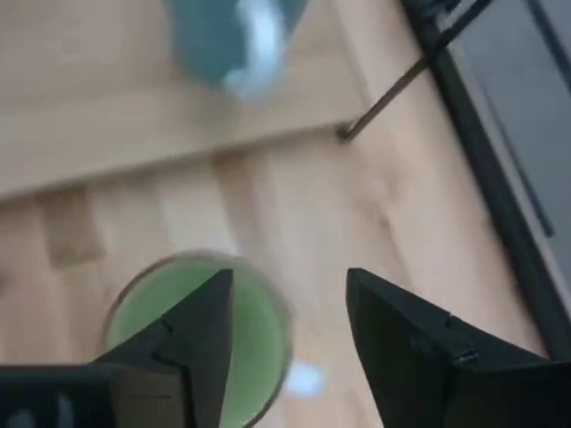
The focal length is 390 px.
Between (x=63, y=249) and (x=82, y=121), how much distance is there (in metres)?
0.093

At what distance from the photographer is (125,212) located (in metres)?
0.282

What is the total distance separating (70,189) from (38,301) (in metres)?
0.083

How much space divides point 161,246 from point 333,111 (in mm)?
164

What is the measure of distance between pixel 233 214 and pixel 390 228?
0.436 ft

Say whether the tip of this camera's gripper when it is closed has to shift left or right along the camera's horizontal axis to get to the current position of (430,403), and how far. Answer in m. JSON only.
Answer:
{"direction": "right", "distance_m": 0.023}

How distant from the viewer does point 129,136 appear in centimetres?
25.1

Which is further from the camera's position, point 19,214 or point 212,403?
point 19,214

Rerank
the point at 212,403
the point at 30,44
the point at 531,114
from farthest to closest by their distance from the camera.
the point at 531,114
the point at 30,44
the point at 212,403

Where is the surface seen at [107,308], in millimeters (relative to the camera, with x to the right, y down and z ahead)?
(-127, 67, 264)

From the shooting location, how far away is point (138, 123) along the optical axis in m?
0.254

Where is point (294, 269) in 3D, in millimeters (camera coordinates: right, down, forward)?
(6, 43, 305)

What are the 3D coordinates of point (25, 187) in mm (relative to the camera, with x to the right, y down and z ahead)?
(-162, -17, 227)

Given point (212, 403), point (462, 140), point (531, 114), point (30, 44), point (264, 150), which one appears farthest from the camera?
point (531, 114)

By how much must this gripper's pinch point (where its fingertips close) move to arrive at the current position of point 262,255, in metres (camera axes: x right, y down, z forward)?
(-0.020, 0.013, 0.191)

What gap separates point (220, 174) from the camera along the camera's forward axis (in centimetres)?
30.8

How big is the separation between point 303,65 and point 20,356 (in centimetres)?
28.8

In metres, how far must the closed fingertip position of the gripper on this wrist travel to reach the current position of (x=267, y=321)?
0.090

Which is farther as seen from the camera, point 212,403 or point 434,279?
point 434,279

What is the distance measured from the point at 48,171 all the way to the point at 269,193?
0.524ft

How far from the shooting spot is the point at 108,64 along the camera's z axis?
258 mm

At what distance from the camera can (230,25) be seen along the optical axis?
20.5 cm

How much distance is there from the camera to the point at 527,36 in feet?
5.438

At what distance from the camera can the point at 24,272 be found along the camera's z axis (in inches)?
10.06

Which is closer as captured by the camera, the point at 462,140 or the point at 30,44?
the point at 30,44

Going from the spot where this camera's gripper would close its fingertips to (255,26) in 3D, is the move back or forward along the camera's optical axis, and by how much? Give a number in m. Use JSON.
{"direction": "forward", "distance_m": 0.083}

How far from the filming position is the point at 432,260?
1.102ft
